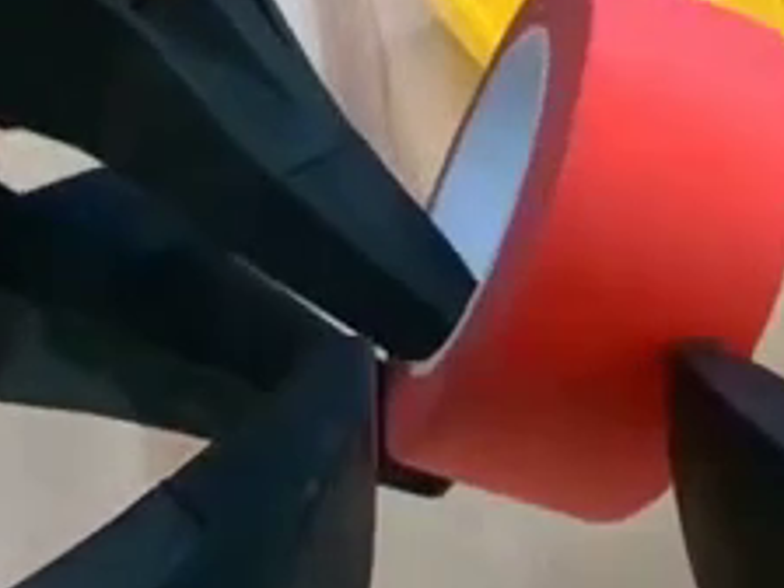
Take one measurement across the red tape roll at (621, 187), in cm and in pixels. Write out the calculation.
Real size ≈ 5.6 cm
Edge pixels: (505, 495), (701, 5)
Size in the image = √((701 − 505)² + (495 − 5)²) = 528 px
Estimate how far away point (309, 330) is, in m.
0.147
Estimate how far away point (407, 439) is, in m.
0.124
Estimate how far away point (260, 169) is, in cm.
12.5
